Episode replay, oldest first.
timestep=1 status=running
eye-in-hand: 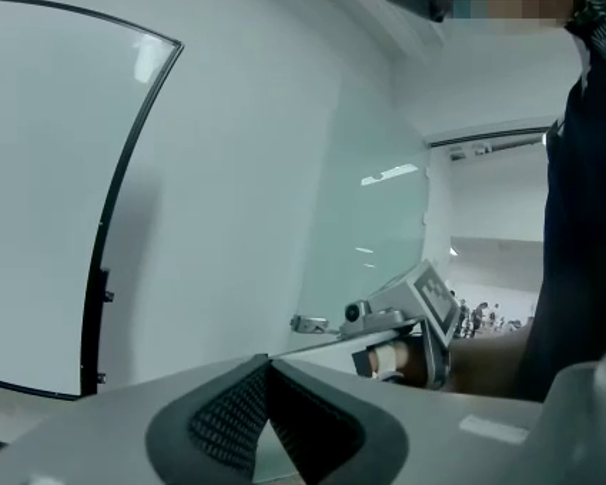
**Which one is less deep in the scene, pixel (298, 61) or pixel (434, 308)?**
pixel (434, 308)

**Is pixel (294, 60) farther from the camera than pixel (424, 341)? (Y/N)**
Y

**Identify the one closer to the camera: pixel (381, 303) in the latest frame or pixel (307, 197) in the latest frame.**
pixel (381, 303) in the latest frame

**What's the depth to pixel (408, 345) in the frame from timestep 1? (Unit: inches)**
about 6.3 inches

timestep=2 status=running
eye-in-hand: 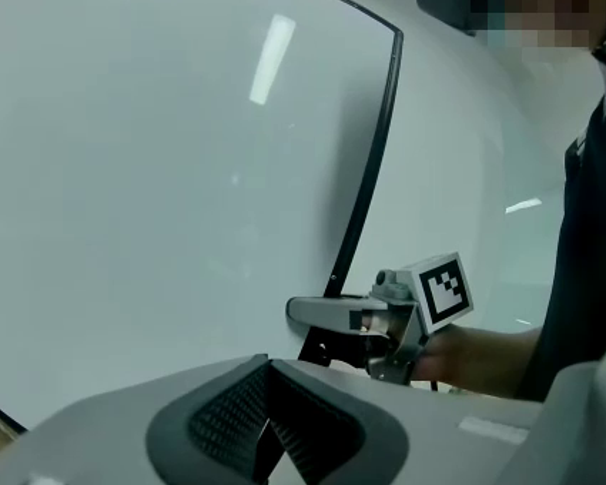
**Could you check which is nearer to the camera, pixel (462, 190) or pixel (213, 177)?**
pixel (213, 177)

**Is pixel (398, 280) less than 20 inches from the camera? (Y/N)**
Y

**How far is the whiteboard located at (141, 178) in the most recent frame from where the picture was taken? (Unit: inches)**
about 7.5 inches

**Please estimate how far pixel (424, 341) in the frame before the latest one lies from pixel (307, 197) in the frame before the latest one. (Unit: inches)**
about 33.1 inches

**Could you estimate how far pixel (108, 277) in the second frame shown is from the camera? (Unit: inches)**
about 6.7 inches

